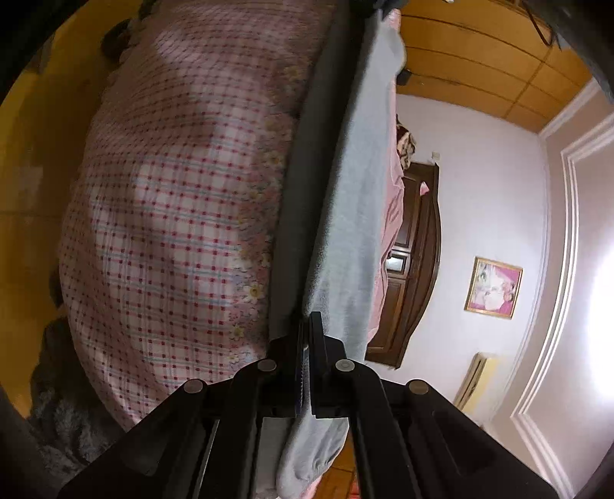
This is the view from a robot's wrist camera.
Input: Compared with pixel [478, 269], is pixel [344, 400] farther from the camera? Answer yes or no.
Output: no
Input: Would pixel [383, 329] be farther from the viewpoint than pixel [248, 405]? Answer yes or no.
Output: yes
Input: Compute the depth of pixel [401, 334] in camera coordinates. Use meters. Answer in a sentence.
Output: Pixel [401, 334] sits about 2.36 m away.
Input: Work out how far pixel [344, 400] is from pixel [504, 307]. Use meters. Tell me briefly.
Output: Roughly 3.05 m.
